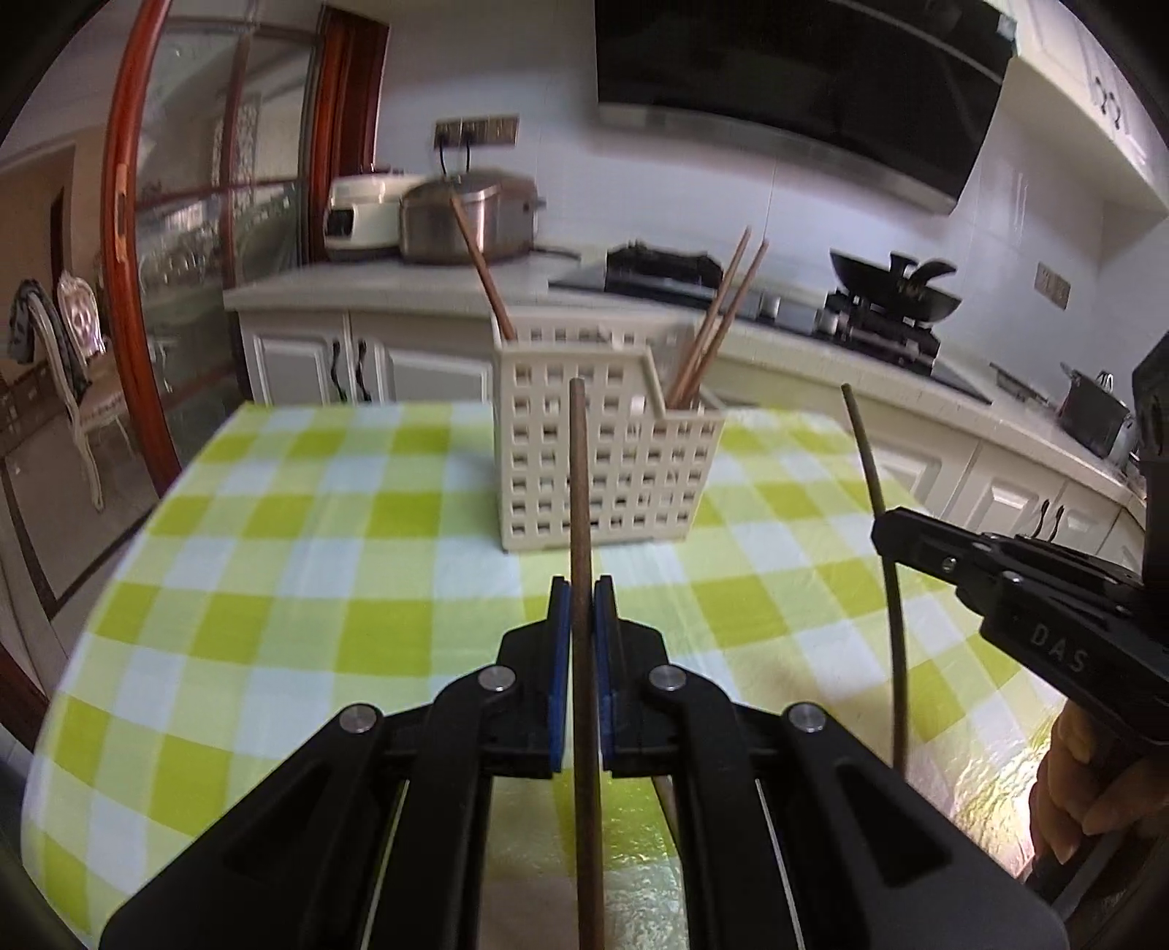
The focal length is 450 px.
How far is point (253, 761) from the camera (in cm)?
15.0
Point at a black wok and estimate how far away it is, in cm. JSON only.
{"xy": [903, 294], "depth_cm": 59.9}
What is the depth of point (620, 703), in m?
0.074
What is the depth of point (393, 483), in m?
0.359
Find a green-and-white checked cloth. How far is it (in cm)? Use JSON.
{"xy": [322, 562], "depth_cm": 27.5}
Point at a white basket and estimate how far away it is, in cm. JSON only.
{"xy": [651, 457], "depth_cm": 28.7}
